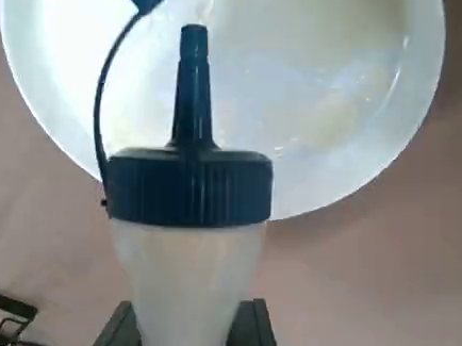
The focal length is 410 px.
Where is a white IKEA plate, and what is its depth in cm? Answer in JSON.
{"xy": [325, 19], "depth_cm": 16.8}
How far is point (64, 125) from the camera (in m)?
0.213
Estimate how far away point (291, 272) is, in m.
0.322
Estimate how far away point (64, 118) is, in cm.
21.2
